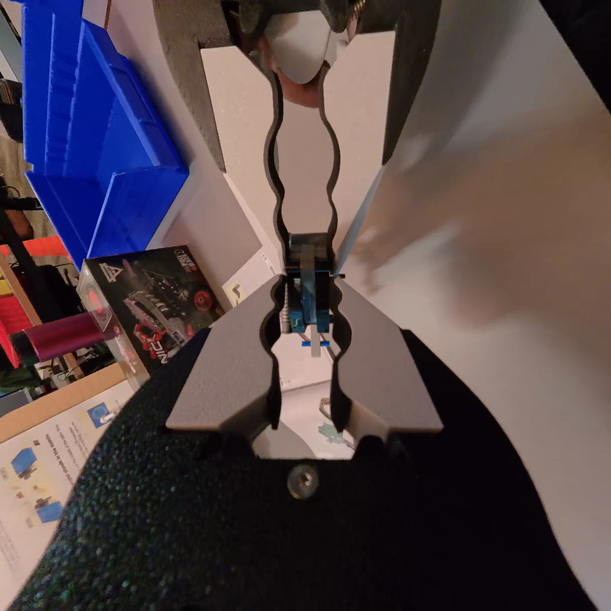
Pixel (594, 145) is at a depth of 15.7 cm.
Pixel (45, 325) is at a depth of 41.9 cm.
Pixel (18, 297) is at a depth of 127.8 cm.
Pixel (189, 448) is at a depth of 5.9 cm.
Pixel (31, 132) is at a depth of 40.3 cm.
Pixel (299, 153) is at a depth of 26.6 cm.
